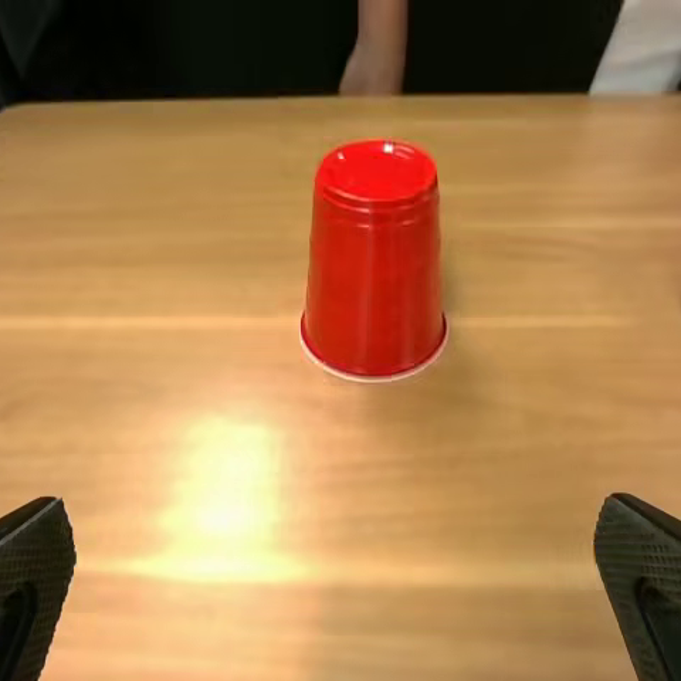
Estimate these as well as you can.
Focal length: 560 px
- I need the length of the red cup. Report lengths in cm. Leave out the unit.
= 13.4
- Quick check: the red cup wider than 3 cm?
= yes
- Work out how far the red cup is from the camera's viewpoint. Report lengths in cm. Leave out the unit.
= 30.8
